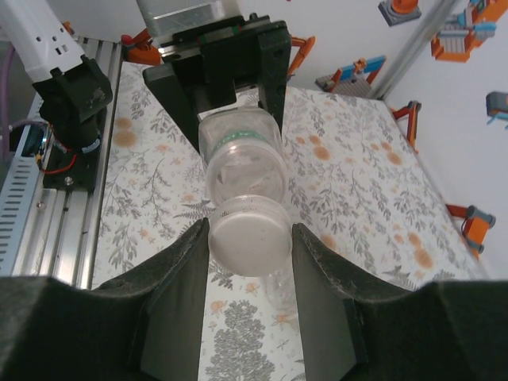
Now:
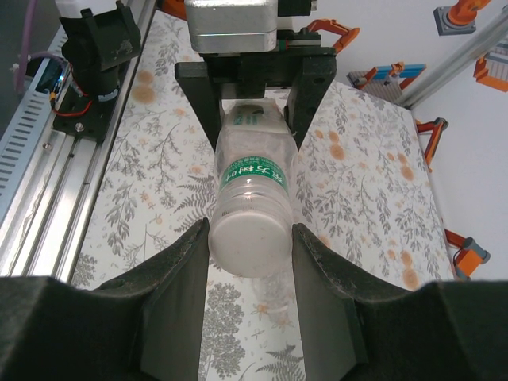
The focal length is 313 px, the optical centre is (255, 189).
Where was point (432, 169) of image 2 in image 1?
[418, 150]
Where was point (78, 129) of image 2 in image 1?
[68, 183]
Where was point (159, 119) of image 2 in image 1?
[143, 158]
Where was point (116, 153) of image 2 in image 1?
[108, 198]
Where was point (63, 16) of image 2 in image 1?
[35, 81]
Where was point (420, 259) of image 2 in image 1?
[428, 237]
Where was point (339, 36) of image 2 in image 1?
[298, 48]
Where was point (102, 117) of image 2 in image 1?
[89, 167]
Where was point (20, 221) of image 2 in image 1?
hidden
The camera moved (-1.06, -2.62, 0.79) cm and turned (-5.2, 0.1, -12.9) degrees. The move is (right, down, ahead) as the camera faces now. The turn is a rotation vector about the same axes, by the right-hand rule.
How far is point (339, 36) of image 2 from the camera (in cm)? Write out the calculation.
Match in image 1: (298, 48)
Lens distortion: small
With the camera's turn undone = (298, 48) rotated by (5.2, -0.1, 12.9) degrees = (334, 27)
Disparity in y = 27 - 36 = -9 px, too small to triangulate
Depth by eye ≈ 76.2 cm
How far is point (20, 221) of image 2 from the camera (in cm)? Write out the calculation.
Match in image 1: hidden, so can't triangulate
Depth by eye ≈ 38.7 cm
